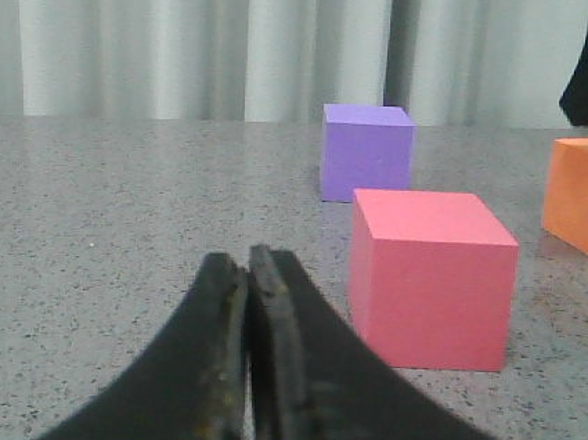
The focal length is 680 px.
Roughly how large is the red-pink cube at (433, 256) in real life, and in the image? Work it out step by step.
Real size ≈ 8.2 cm
Edge pixels: (428, 367), (436, 193)
Size in the image = √((436 − 428)² + (367 − 193)²) = 174 px
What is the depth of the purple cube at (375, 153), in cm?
47.7
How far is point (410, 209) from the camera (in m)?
0.315
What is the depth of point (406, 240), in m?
0.281
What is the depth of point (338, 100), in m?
0.735
